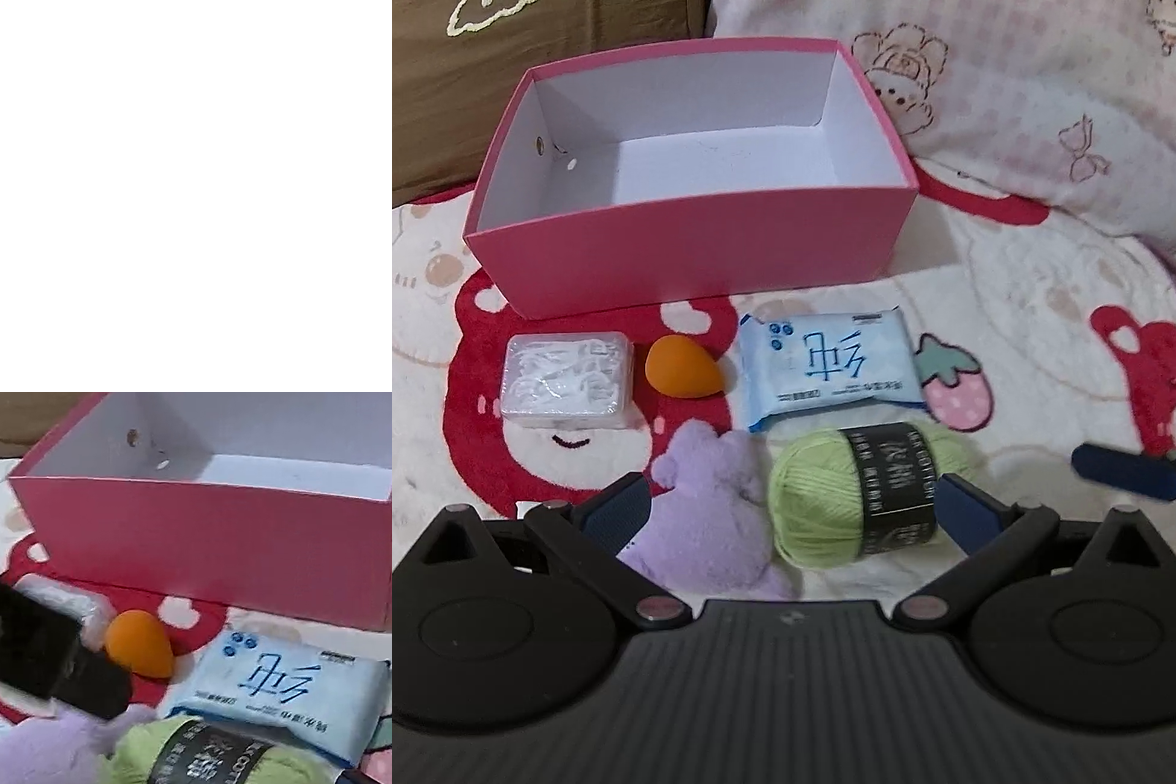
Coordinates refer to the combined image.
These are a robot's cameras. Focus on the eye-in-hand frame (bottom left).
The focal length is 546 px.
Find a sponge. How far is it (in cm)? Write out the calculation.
Pixel: (141, 645)
Endpoints: (108, 627), (176, 660)
Span in the image = sqrt((176 - 108)**2 + (660 - 627)**2) = 76 px
True span ~ 5.3 cm
Distance from the camera = focal length * true span / span in the image = 546 * 5.3 / 76 = 38.1 cm
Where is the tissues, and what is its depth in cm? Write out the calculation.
Pixel: (281, 696)
Endpoints: (192, 667), (380, 717)
Span in the image = sqrt((380 - 192)**2 + (717 - 667)**2) = 195 px
True span ~ 12.4 cm
Distance from the camera = focal length * true span / span in the image = 546 * 12.4 / 195 = 34.7 cm
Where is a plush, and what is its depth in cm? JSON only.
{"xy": [47, 769], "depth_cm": 30.4}
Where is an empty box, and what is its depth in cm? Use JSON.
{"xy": [222, 528], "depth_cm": 35.3}
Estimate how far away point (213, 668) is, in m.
0.349
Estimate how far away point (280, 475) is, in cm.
50.0
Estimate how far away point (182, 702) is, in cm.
34.1
